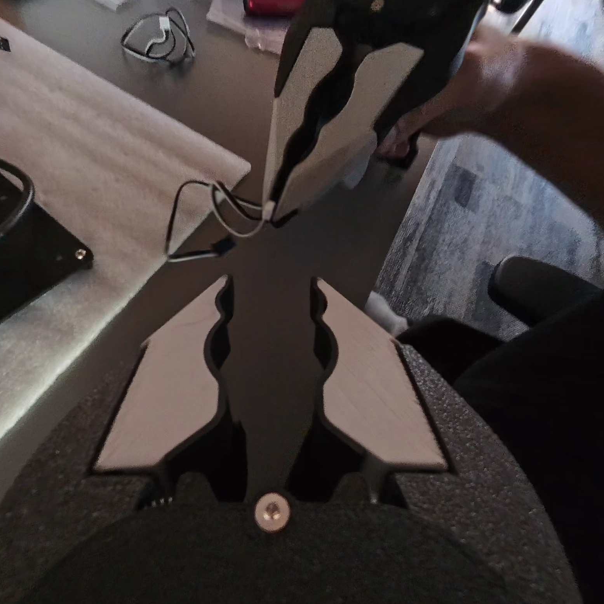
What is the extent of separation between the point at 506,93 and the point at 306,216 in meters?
0.151

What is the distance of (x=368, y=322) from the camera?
0.106m

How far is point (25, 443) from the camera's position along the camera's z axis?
0.411 feet

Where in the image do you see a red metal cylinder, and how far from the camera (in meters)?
(273, 1), 0.326 meters

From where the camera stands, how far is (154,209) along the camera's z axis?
0.193m

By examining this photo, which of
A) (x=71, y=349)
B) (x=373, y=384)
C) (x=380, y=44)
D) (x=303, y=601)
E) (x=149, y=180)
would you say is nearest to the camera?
(x=303, y=601)

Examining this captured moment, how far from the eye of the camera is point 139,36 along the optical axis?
270 millimetres

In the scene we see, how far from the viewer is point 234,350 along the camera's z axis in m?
0.171

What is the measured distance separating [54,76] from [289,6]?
0.822ft

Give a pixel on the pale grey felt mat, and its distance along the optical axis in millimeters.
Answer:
[85, 130], 204 millimeters

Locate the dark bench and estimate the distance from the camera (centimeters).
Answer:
(267, 251), 20.7 centimeters

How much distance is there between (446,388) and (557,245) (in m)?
1.859

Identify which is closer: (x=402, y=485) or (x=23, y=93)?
(x=402, y=485)

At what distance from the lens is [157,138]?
0.721ft

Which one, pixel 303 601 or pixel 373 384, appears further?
pixel 373 384

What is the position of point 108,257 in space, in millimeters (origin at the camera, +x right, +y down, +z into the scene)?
(-111, -25, 170)

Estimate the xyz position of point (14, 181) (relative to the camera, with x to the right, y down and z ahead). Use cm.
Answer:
(-17.1, -7.1, 17.3)

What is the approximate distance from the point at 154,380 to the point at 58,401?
0.099 meters

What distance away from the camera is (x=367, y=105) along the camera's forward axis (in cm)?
15.5

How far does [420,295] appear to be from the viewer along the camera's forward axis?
3.918ft
